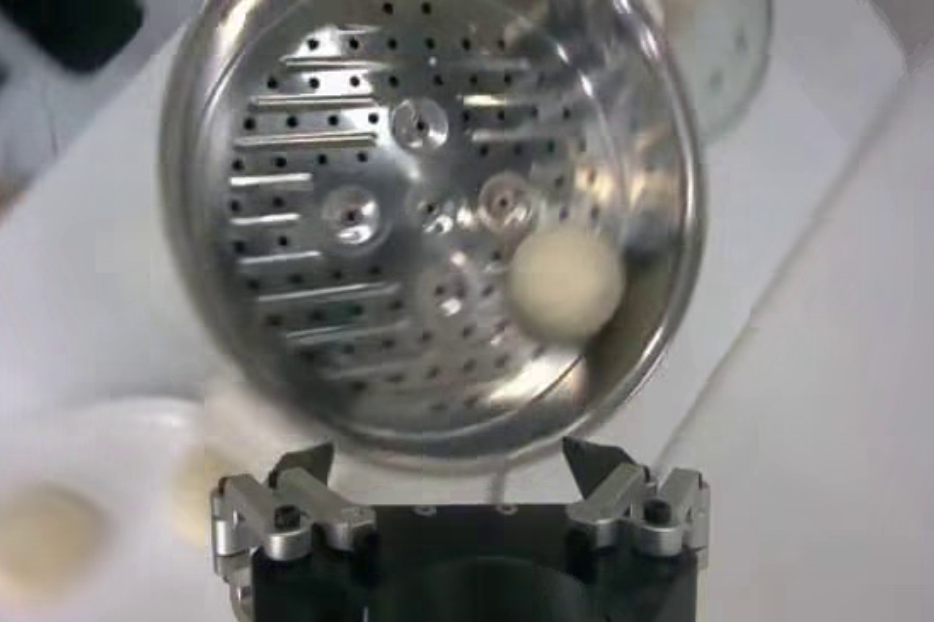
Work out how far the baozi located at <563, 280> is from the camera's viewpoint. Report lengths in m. The depth is 0.346 m.
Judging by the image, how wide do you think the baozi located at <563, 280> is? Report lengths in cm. Approximately 7.3 cm.
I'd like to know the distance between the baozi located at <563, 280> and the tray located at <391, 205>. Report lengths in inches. They're about 4.6 in apart.
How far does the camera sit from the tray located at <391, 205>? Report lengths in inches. I'd say 13.9 in.
